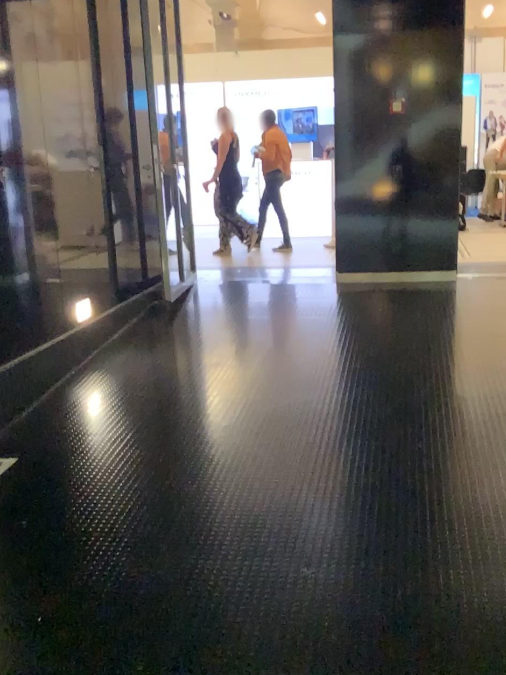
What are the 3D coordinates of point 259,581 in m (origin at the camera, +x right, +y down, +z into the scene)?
(0.02, 0.85, 2.94)

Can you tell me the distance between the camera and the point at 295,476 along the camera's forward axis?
12.4 feet

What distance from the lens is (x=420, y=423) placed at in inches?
169

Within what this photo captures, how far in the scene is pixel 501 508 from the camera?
3.36 m

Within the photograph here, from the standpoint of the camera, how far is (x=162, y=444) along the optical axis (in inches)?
168

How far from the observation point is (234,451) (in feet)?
13.5

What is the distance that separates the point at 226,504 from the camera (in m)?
3.54

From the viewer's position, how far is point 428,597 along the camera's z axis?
278 centimetres

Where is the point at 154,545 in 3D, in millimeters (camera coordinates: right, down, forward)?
(-377, 791, 3239)

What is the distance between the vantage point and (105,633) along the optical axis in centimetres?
268

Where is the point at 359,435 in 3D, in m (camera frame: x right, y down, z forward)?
(0.53, 0.49, 4.20)

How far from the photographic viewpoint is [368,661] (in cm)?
247
